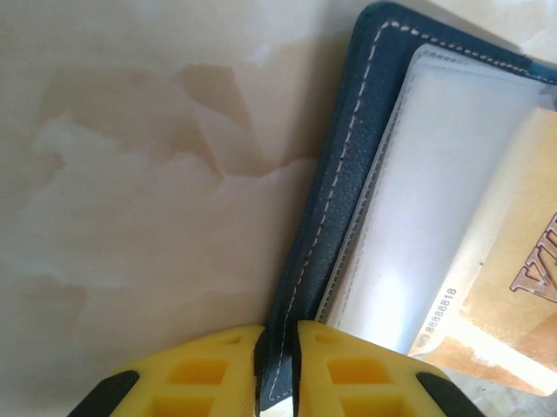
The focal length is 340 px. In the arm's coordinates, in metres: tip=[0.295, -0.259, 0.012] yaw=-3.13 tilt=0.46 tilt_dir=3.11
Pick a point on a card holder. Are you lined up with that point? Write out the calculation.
Card holder: pixel (389, 34)
Spot straight below the gripper: (275, 336)
Offset right in the picture ≈ 0.021 m
Offset up in the picture ≈ 0.074 m
Picture right, in the arm's axes = (cos(yaw), sin(yaw)) = (cos(-3.13), sin(-3.13)) = (-1.000, -0.012)
Picture up, in the arm's axes = (-sin(yaw), cos(yaw)) = (0.012, -1.000)
Move = offset right · picture right + offset up · picture up = 0.021 · (-1.000, -0.012) + 0.074 · (0.012, -1.000) = (-0.020, -0.074) m
Goal = tip + move = (0.295, -0.259) + (-0.020, -0.074) = (0.275, -0.333) m
Length of the move = √((-0.020)² + (-0.074)²) = 0.077 m
Lined up (within 0.02 m)? 0.077 ≥ 0.02, so no
